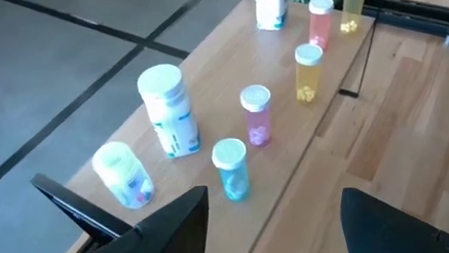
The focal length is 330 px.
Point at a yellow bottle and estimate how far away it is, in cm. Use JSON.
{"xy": [308, 53], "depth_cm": 32.6}
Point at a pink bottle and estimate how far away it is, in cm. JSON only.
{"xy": [254, 96], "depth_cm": 29.7}
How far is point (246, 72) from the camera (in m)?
0.407
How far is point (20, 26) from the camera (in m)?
2.454
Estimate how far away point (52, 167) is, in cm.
158.8
